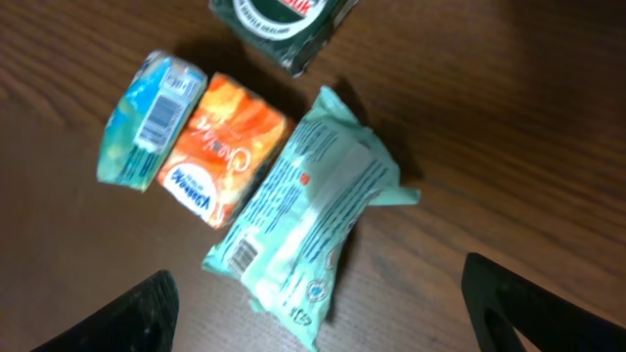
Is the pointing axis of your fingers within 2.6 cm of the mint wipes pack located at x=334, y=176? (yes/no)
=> Yes
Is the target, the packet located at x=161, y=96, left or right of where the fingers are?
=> left
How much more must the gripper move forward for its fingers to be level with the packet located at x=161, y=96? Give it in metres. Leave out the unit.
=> 0.096
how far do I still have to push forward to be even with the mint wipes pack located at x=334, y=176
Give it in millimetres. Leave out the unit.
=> 70
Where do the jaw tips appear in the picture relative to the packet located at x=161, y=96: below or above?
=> Below
